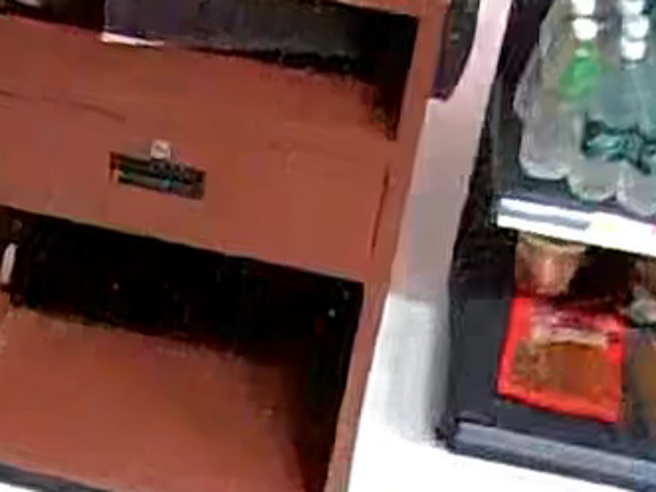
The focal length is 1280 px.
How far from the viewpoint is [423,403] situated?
72.06 inches

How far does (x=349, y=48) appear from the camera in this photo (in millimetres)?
1439

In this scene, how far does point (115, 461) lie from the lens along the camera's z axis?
5.531 feet

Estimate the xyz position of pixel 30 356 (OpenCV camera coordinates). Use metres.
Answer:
(-0.400, 0.148, 1.706)

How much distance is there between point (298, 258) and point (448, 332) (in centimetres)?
33.2

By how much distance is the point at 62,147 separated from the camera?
145.7cm

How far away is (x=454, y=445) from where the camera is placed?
182.9 centimetres

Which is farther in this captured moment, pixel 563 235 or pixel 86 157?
pixel 563 235

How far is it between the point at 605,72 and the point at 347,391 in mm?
566

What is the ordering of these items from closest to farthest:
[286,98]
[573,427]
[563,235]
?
[286,98]
[563,235]
[573,427]

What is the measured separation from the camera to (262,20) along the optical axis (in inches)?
54.26

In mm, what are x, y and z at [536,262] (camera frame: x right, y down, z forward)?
(286, 21, 1825)

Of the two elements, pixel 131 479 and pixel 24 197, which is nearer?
pixel 24 197

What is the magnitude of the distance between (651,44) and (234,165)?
1.765ft

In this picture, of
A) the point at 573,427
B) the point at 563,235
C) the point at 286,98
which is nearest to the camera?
the point at 286,98

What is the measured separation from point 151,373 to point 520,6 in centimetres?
73.9

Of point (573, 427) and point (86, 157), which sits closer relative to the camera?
point (86, 157)

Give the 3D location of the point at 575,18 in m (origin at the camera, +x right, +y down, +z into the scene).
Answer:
(0.311, -0.288, 1.635)

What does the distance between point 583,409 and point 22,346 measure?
0.779 metres

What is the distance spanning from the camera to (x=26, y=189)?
4.943 ft

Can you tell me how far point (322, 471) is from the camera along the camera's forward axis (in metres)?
1.851

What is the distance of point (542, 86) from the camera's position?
5.414 feet

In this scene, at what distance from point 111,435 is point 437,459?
0.459 meters
